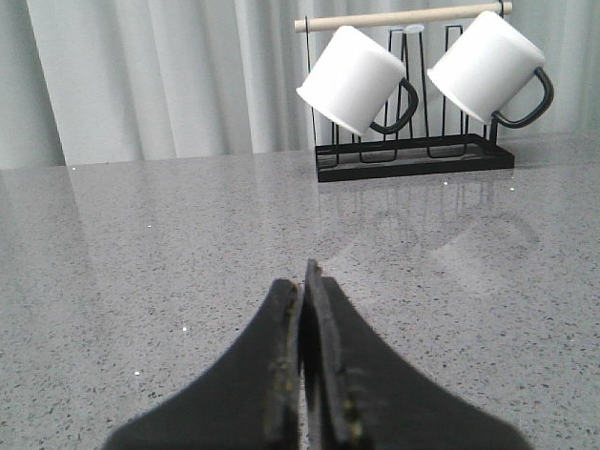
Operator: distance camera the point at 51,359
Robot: 27.8 cm
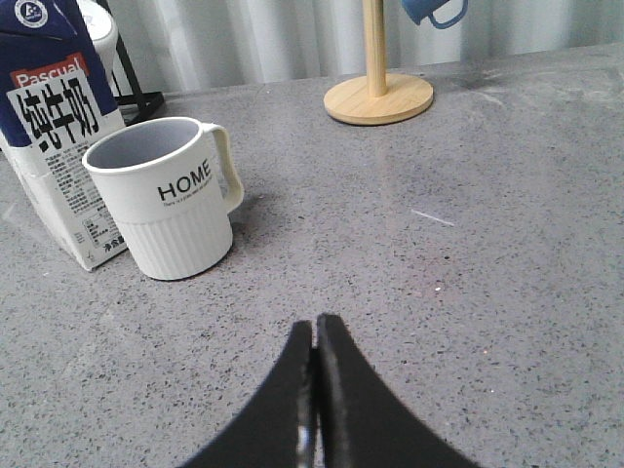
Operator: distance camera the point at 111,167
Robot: 35.1 cm
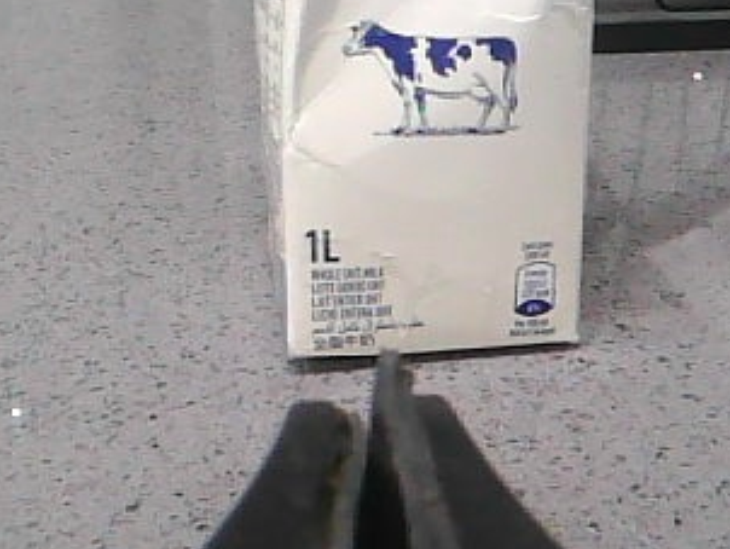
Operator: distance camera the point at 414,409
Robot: 11.6 cm
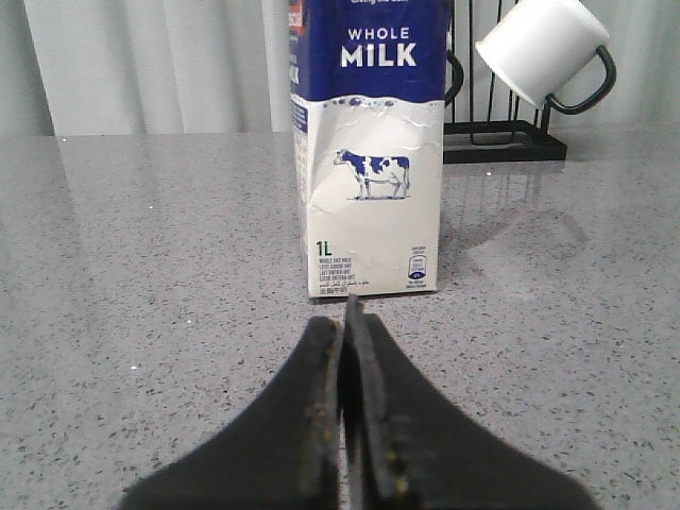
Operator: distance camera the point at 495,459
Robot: 6.4 cm
